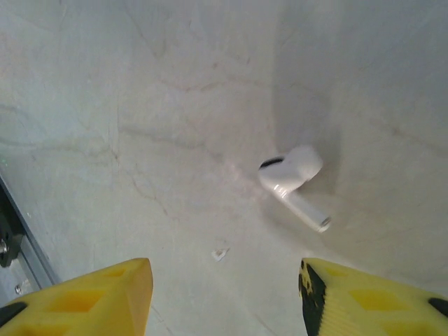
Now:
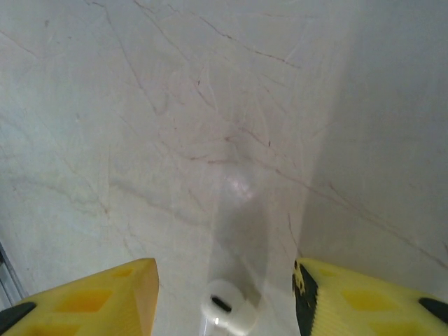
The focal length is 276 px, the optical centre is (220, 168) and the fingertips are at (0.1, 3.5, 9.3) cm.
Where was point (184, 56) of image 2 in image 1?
[176, 2]
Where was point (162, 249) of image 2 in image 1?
[166, 178]
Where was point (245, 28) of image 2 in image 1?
out of view
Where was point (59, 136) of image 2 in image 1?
[73, 99]
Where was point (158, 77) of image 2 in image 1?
[157, 25]
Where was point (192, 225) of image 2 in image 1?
[190, 148]
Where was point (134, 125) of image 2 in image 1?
[138, 73]
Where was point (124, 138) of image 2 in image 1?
[130, 86]
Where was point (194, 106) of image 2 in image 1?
[187, 43]
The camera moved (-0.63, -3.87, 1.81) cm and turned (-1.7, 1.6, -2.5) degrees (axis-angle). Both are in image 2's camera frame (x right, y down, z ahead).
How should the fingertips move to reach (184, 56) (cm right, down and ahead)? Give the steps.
Match in image 1: (176, 2)
Lens distortion: small
With the camera's turn undone = (176, 2) rotated by (1.7, -1.6, 2.5) degrees = (175, -12)
Disparity in y = -12 - 56 = -68 px
Pixels from centre = -12 - 168 = -180 px
Depth = (focal length * move down - pixels from centre * move ahead) / disparity = (276 * (-3.87) - (-180) * 1.81) / (-68) = (-1068.12 - (-325.8)) / (-68) = -742.32 / (-68) = 10.9 cm
Right of the camera = (x - centre x) * depth / focal length = (184 - 220) * 10.9 / 276 = -1.4 cm
Down from the camera = (y - centre y) * depth / focal length = (56 - 168) * 10.9 / 276 = -4.4 cm
From the fingertips = (right, down, depth) - fingertips = (-1.4, -4.4, 10.9) - (0.1, 3.5, 9.3) = (-1.5, -7.9, 1.6) cm
Between the fingers? no
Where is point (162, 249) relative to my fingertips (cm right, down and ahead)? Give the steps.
Match in image 1: (166, 178)
Lens distortion: small
With the camera's turn undone = (166, 178) rotated by (1.7, -1.6, 2.5) degrees = (158, 167)
Disparity in y = 167 - 249 = -82 px
Pixels from centre = 167 - 168 = -1 px
Depth = (focal length * move down - pixels from centre * move ahead) / disparity = (276 * (-3.87) - (-1) * 1.81) / (-82) = (-1068.12 - (-1.81)) / (-82) = -1066.31 / (-82) = 13.0 cm
Right of the camera = (x - centre x) * depth / focal length = (162 - 220) * 13.0 / 276 = -2.7 cm
Down from the camera = (y - centre y) * depth / focal length = (249 - 168) * 13.0 / 276 = 3.8 cm
From the fingertips = (right, down, depth) - fingertips = (-2.7, 3.8, 13.0) - (0.1, 3.5, 9.3) = (-2.8, 0.3, 3.7) cm
Between the fingers? no
